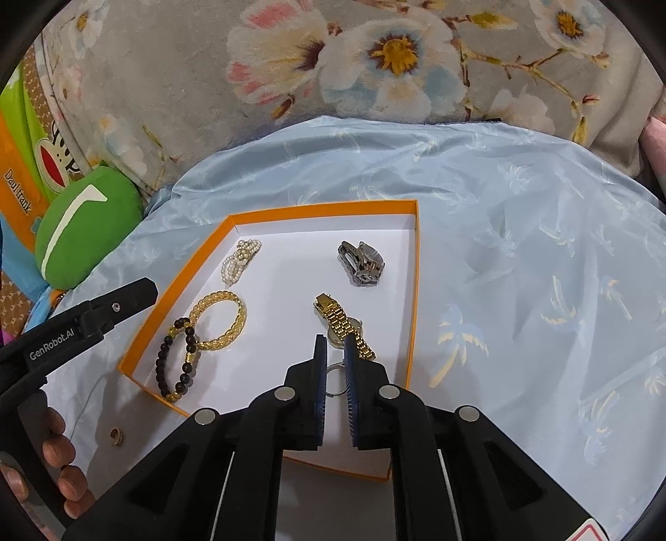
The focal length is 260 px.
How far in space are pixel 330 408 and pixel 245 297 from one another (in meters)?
0.124

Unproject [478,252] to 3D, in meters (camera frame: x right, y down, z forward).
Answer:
(0.116, -0.022, 0.184)

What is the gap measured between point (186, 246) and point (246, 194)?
113mm

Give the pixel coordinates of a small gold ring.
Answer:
(117, 435)

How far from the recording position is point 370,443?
0.066 m

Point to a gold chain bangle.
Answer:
(221, 321)

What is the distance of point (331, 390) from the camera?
5.58 inches

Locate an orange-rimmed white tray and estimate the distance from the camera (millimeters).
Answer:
[316, 207], 241 millimeters

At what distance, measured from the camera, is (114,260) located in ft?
1.183

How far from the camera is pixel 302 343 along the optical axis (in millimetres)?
171

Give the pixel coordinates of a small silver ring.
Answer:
(335, 379)

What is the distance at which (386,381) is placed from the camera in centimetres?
9.0

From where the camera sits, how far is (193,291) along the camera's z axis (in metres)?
0.228

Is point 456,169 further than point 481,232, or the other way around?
point 456,169

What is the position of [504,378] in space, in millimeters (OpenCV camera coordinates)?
(97, 56, 116)

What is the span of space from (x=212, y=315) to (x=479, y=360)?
0.684 ft

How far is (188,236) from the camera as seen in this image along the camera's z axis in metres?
0.338

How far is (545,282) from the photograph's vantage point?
5.59 inches

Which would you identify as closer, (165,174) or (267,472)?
(267,472)

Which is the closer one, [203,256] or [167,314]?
[167,314]

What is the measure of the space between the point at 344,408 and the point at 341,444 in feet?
0.071

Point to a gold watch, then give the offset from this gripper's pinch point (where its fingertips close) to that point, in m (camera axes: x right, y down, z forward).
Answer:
(341,325), offset (0.004, -0.007, 0.034)

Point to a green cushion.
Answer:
[83,225]
